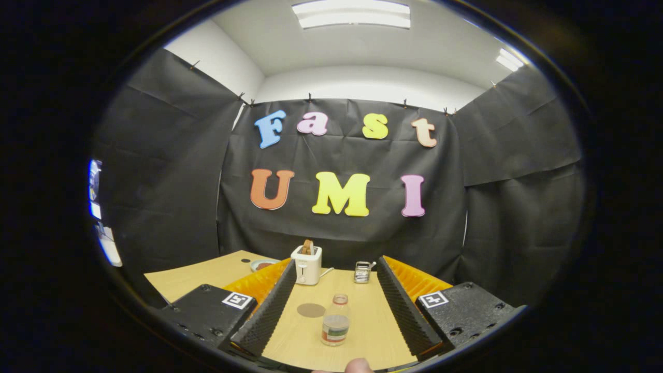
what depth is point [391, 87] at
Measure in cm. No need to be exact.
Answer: 142 centimetres
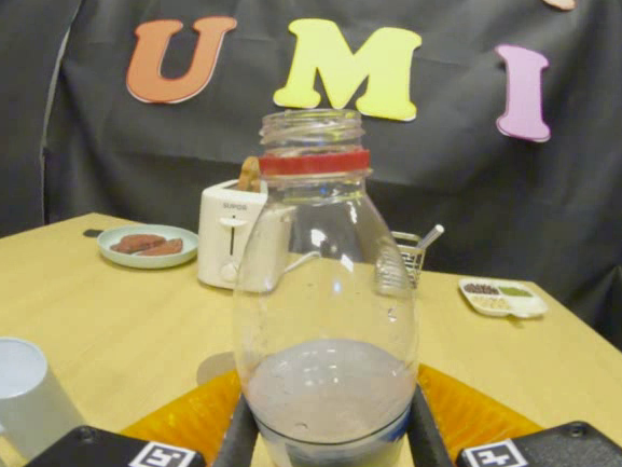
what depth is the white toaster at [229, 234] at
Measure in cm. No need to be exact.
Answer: 50 centimetres
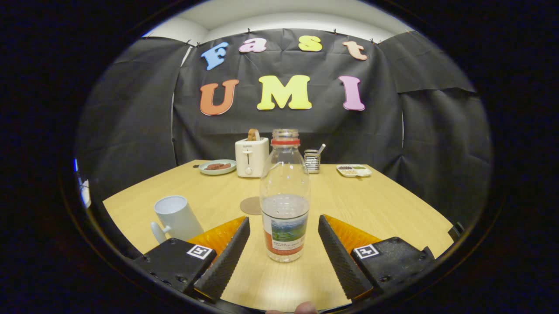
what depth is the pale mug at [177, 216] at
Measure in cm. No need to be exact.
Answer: 17 centimetres
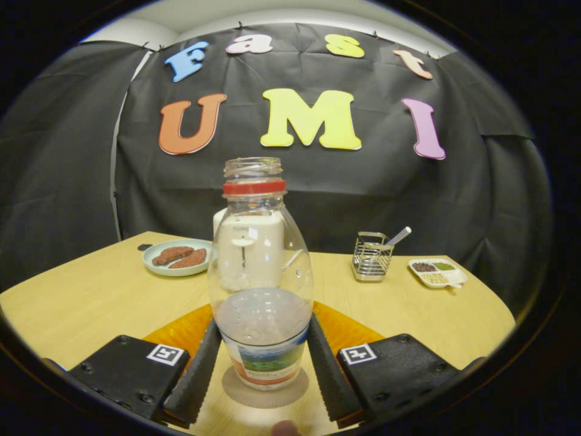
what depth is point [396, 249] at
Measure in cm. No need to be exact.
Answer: 63 centimetres
